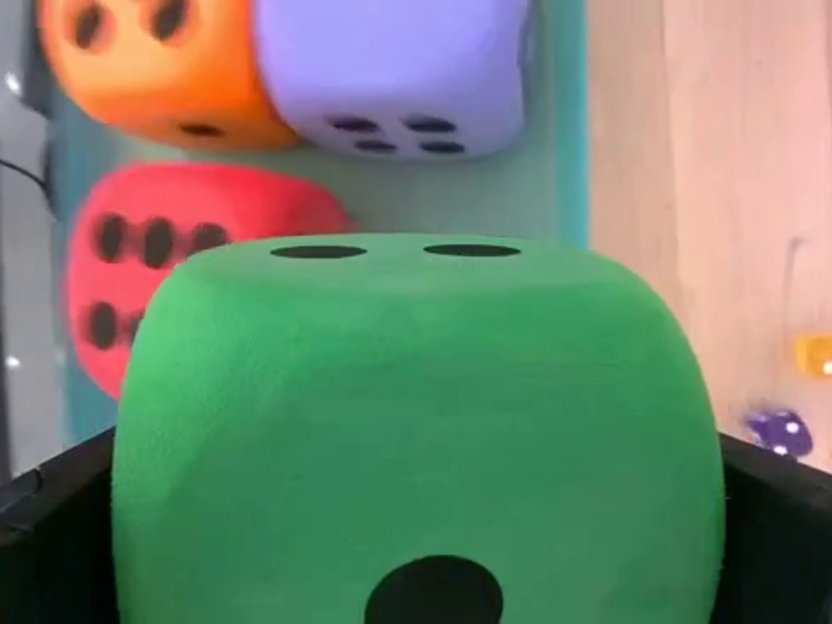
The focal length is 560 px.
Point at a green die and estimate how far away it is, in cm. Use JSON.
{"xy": [418, 439], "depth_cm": 6.1}
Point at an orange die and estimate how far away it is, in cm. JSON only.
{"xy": [831, 356], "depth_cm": 17.4}
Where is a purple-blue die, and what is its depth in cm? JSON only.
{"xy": [777, 427], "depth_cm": 17.6}
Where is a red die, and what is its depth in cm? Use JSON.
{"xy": [163, 210], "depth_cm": 17.2}
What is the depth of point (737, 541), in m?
0.071
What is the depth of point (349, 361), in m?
0.061
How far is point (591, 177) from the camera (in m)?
0.197
